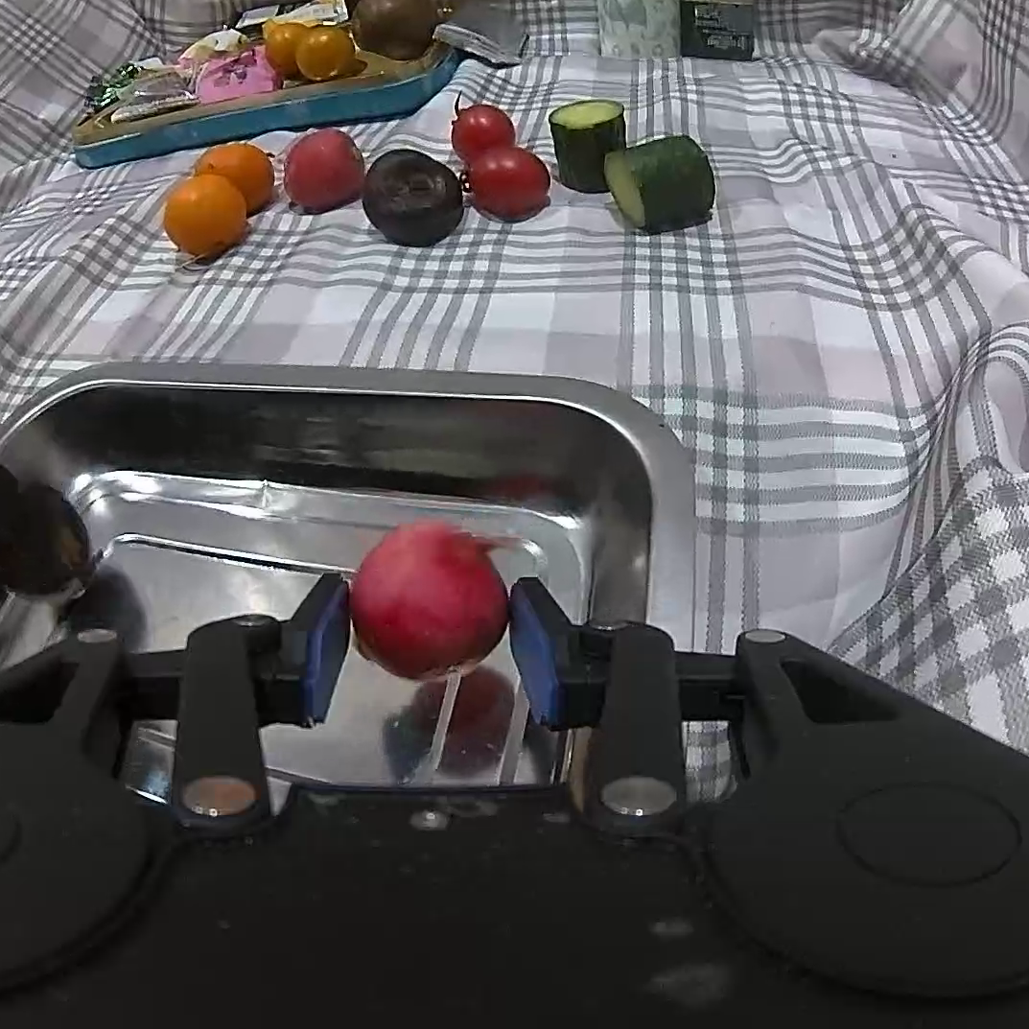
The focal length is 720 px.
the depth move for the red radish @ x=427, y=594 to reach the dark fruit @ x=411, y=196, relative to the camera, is farther
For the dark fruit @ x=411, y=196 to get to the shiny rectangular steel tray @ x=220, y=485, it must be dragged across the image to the left.
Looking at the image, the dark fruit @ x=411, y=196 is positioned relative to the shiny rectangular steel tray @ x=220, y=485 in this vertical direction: up.
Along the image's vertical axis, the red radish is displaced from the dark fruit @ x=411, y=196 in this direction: down.
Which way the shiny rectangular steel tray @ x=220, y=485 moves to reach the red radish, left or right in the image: right.
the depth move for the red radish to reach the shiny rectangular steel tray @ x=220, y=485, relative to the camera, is farther
